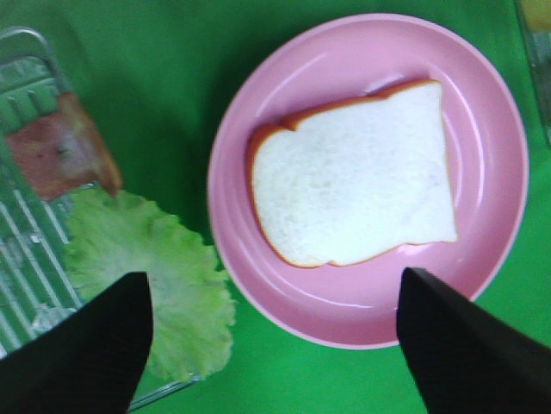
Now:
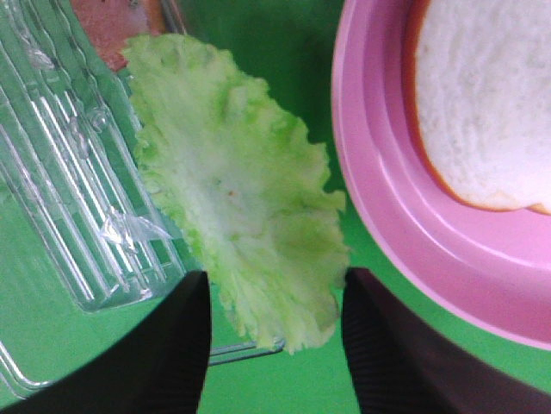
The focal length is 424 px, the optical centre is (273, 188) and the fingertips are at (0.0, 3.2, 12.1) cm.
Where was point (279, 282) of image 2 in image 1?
[191, 332]
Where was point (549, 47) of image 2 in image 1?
[319, 177]
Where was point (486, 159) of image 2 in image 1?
[300, 239]
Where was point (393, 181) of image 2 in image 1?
[252, 258]
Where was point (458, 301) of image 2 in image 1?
[302, 328]
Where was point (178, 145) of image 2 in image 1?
[112, 252]
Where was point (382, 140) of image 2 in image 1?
[242, 233]
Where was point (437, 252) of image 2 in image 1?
[283, 299]
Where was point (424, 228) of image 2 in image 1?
[273, 284]
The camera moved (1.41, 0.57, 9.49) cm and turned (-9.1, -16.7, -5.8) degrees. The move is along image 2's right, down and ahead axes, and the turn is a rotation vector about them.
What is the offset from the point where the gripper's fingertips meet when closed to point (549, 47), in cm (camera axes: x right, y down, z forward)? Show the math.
Same point in image 1: (319, 177)
Lens distortion: small
Corrected for the turn = (319, 177) rotated by (9.1, 16.7, 5.8) degrees = (459, 117)
Parallax in x = 459 - 549 = -90 px
Pixels from centre = 459 - 273 = 186 px
Depth = (focal length · move right - pixels from centre · move ahead) / parallax = (424 · 1.41 - 186 · 9.49) / (-90) = (597.84 - 1765.14) / (-90) = -1167.3 / (-90) = 13.0 cm
Right of the camera = (x - centre x) · depth / focal length = (549 - 273) · 13.0 / 424 = 8.5 cm
Down from the camera = (y - centre y) · depth / focal length = (47 - 188) · 13.0 / 424 = -4.3 cm
Offset = (right, down, depth) - fingertips = (8.5, -4.3, 13.0) - (0.0, 3.2, 12.1) = (8.5, -7.5, 0.9) cm
Between the fingers? no
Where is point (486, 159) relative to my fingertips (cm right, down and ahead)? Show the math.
Same point in image 1: (300, 239)
Lens distortion: small
Corrected for the turn = (300, 239) rotated by (9.1, 16.7, 5.8) degrees = (427, 181)
Parallax in x = 427 - 486 = -59 px
Pixels from centre = 427 - 273 = 154 px
Depth = (focal length · move right - pixels from centre · move ahead) / parallax = (424 · 1.41 - 154 · 9.49) / (-59) = (597.84 - 1461.46) / (-59) = -863.62 / (-59) = 14.6 cm
Right of the camera = (x - centre x) · depth / focal length = (486 - 273) · 14.6 / 424 = 7.3 cm
Down from the camera = (y - centre y) · depth / focal length = (159 - 188) · 14.6 / 424 = -1.0 cm
Offset = (right, down, depth) - fingertips = (7.3, -1.0, 14.6) - (0.0, 3.2, 12.1) = (7.3, -4.2, 2.5) cm
Between the fingers? no
